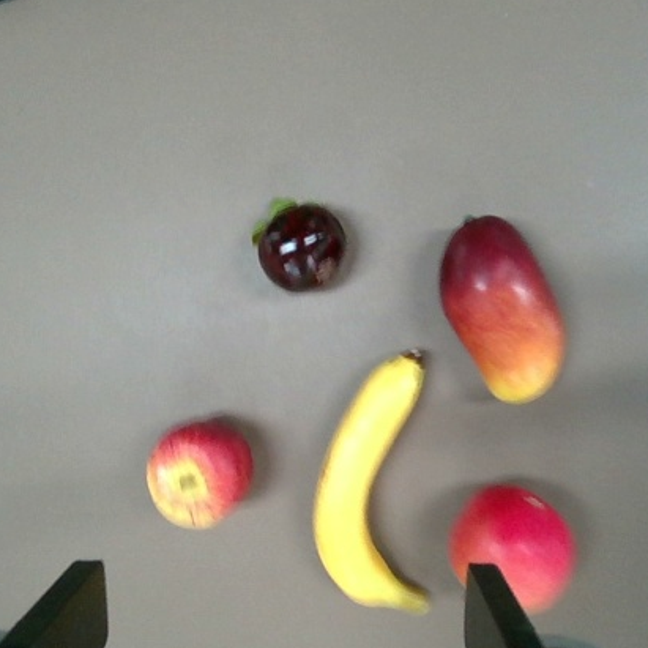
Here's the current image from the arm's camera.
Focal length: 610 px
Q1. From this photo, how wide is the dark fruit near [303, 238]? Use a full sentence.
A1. The breadth of the dark fruit near [303, 238] is about 5.8 cm.

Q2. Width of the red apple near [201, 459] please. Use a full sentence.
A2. To fit around the red apple near [201, 459], the fingers should spread 7.4 cm.

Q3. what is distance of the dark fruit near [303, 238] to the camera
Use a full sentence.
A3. The photo places the dark fruit near [303, 238] at a depth of 39.6 cm.

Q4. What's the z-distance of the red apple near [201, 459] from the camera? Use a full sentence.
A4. The red apple near [201, 459] appears at a camera distance of 41.0 cm.

